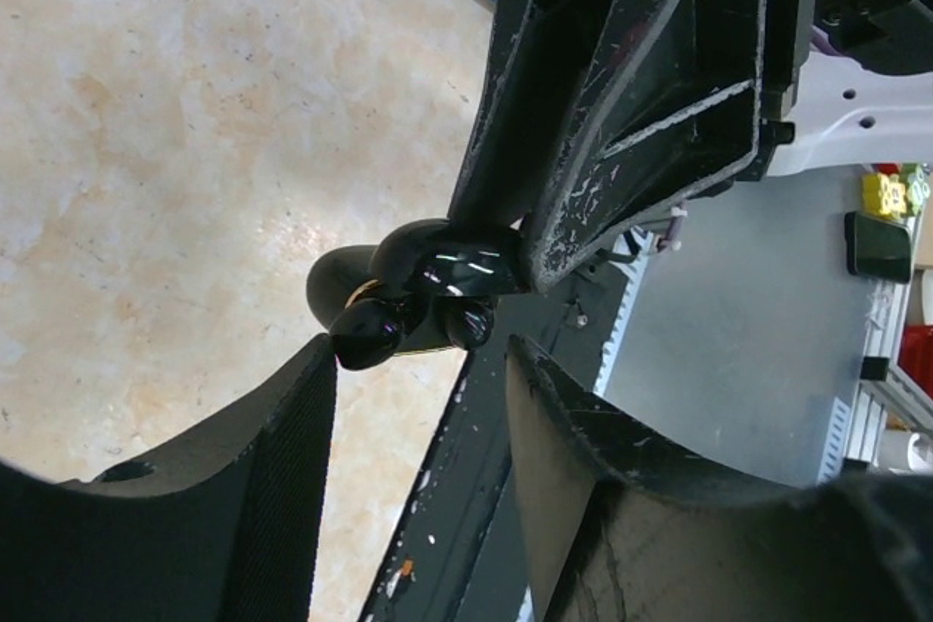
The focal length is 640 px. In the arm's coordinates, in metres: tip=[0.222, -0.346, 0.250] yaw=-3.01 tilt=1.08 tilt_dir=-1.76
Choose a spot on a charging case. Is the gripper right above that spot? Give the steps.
Charging case: pixel (442, 279)
Spot straight below the gripper: (395, 352)
Gap right in the picture: about 0.003 m
Gap up in the picture: about 0.017 m
Picture right, in the arm's axes = (cos(yaw), sin(yaw)) = (cos(-3.01), sin(-3.01)) = (-0.991, -0.131)
Picture up, in the arm's axes = (-sin(yaw), cos(yaw)) = (0.131, -0.991)
Move = gap right * picture right + gap up * picture up = 0.003 * (-0.991, -0.131) + 0.017 * (0.131, -0.991) = (-0.001, -0.017) m
New position = tip + move = (0.222, -0.346) + (-0.001, -0.017) = (0.221, -0.363) m
Length of the move = sqrt((-0.001)^2 + (-0.017)^2) = 0.017 m
Lined up (within 0.02 m)? 0.017 < 0.02, so yes
